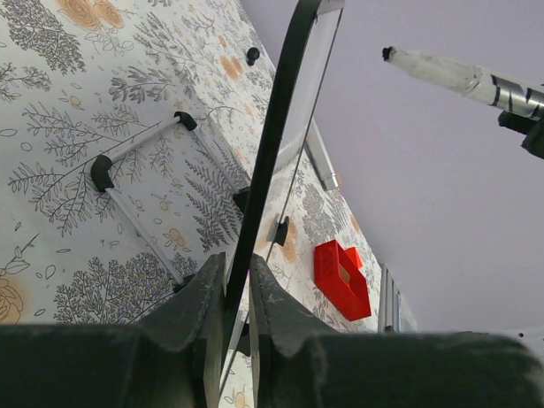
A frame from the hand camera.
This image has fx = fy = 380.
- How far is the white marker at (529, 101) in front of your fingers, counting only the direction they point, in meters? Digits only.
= 0.022
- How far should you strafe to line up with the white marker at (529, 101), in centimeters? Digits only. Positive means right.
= +9.3
